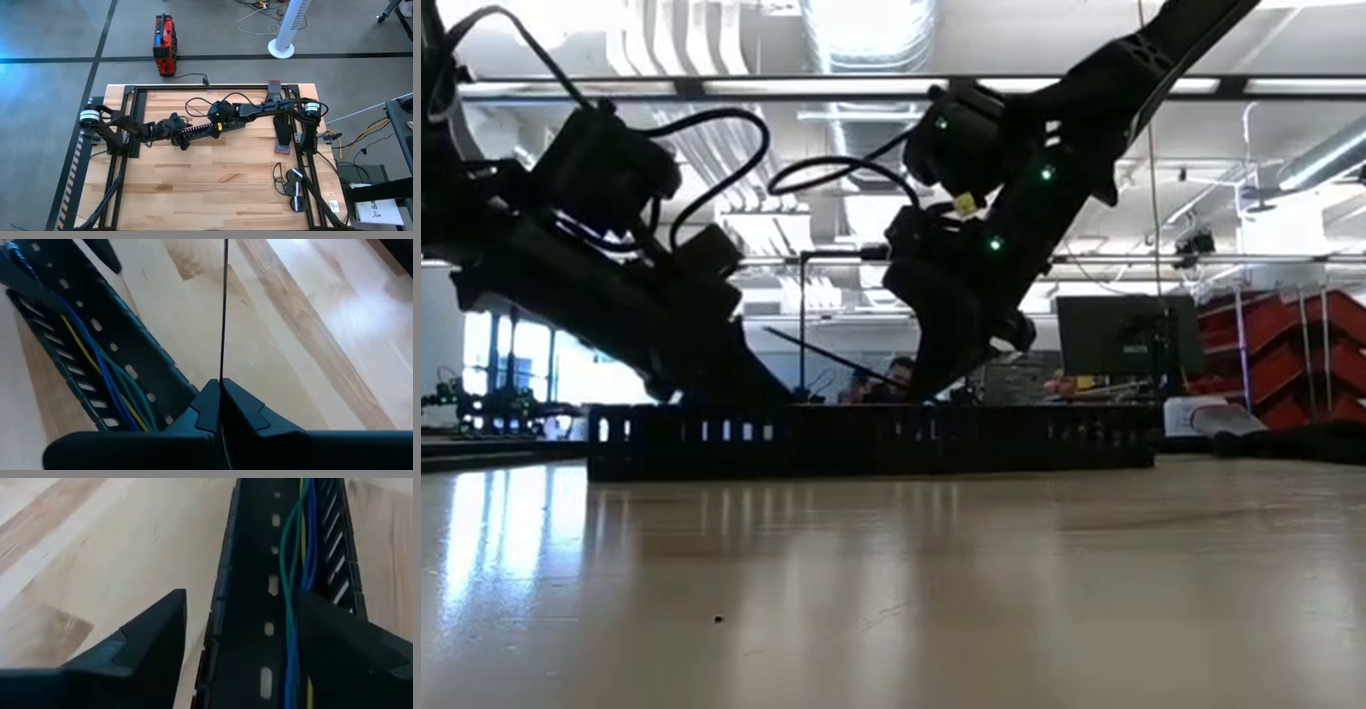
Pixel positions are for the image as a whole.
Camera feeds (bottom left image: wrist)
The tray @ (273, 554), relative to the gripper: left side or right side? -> right
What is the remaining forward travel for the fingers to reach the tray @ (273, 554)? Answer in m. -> 0.048
